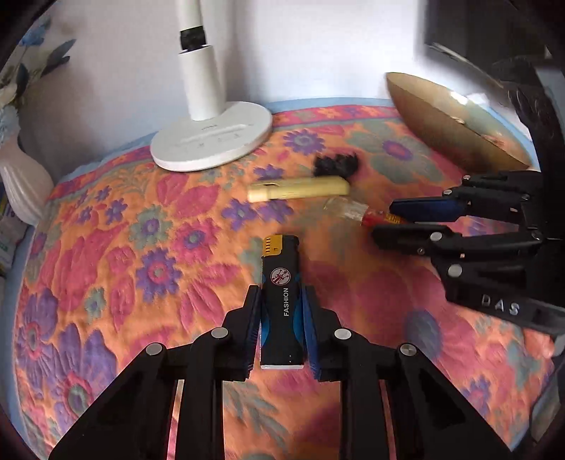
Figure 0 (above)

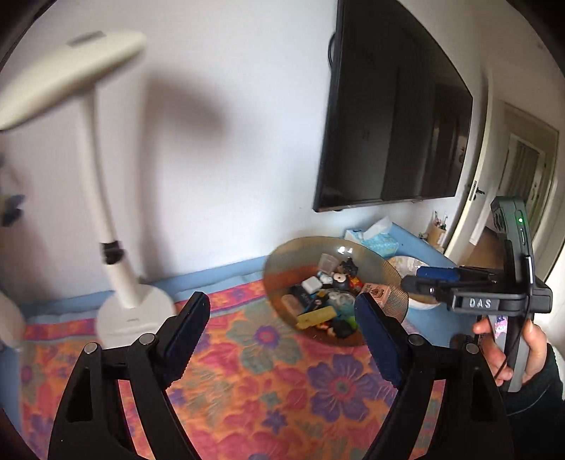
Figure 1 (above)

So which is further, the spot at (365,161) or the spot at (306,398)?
the spot at (365,161)

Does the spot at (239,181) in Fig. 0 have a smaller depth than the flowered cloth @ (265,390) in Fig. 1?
yes

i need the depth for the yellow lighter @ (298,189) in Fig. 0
0.169 meters

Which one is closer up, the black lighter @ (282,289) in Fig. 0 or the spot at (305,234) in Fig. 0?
the black lighter @ (282,289) in Fig. 0

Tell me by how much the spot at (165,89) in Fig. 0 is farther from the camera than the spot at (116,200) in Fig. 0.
0.074 meters

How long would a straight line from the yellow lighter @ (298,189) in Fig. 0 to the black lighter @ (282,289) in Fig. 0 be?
0.084 meters

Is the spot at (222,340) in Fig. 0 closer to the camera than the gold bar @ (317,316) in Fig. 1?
yes

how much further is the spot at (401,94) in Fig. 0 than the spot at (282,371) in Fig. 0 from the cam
0.092 meters

